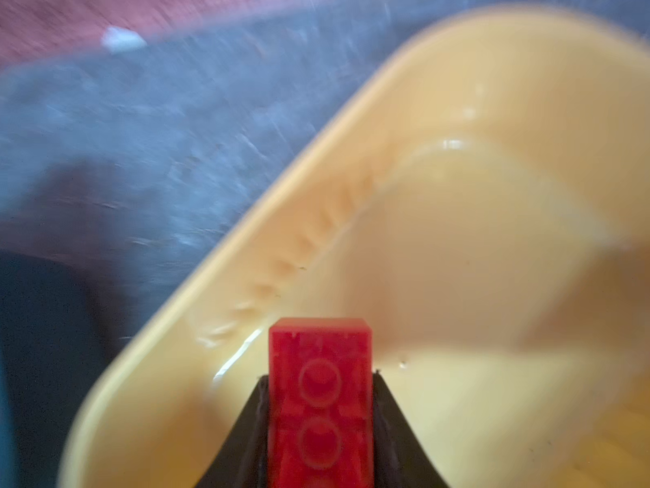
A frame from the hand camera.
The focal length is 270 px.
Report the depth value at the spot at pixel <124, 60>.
approx. 207 mm
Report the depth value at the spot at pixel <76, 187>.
approx. 195 mm
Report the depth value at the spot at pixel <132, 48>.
approx. 208 mm
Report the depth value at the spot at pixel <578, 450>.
approx. 122 mm
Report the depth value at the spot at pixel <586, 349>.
approx. 130 mm
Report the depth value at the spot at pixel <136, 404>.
approx. 110 mm
